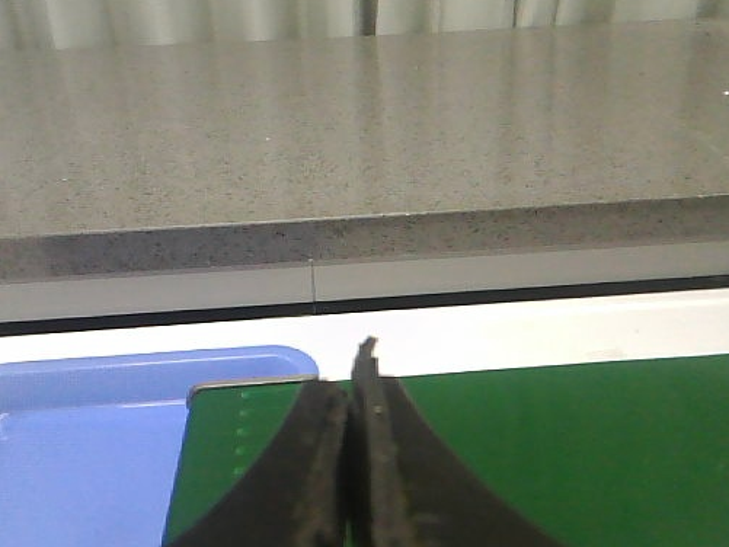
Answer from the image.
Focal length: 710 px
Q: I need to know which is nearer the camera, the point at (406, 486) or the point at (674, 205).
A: The point at (406, 486)
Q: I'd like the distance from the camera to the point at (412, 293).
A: 62.4 cm
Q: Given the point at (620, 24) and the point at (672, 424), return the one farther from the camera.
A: The point at (620, 24)
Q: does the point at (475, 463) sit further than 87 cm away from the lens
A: No
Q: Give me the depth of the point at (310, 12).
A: 113.7 cm
